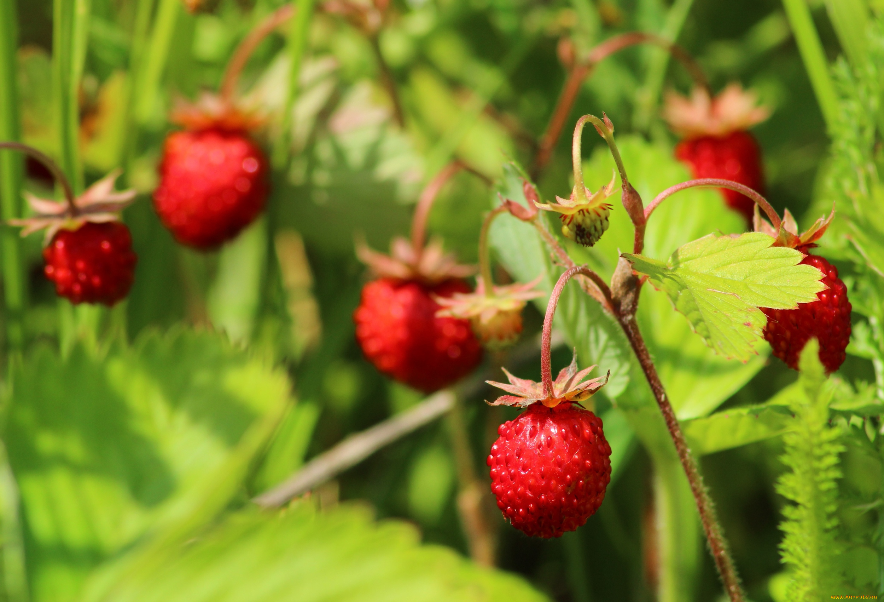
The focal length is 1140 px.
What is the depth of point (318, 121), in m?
0.163
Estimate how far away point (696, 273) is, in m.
0.094
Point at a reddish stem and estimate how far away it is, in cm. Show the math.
Location: (587, 70)
Edges: (534, 160), (667, 40)
Apparent size = √((667 - 534)² + (160 - 40)²) = 179 px
Actual size ≈ 2.3 cm
Depth = focal length × actual size / apparent size = 1140 × 2.3 / 179 = 14.6 cm
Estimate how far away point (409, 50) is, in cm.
17.1
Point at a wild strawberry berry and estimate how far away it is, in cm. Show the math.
Location: (720, 139)
Edges: (695, 89), (751, 219)
Apparent size = √((751 - 695)² + (219 - 89)²) = 142 px
Actual size ≈ 1.9 cm
Depth = focal length × actual size / apparent size = 1140 × 1.9 / 142 = 15.3 cm
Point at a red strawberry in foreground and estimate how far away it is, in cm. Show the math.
Location: (551, 456)
Edges: (544, 535), (575, 355)
Apparent size = √((575 - 544)² + (535 - 355)²) = 183 px
Actual size ≈ 1.5 cm
Depth = focal length × actual size / apparent size = 1140 × 1.5 / 183 = 9.3 cm
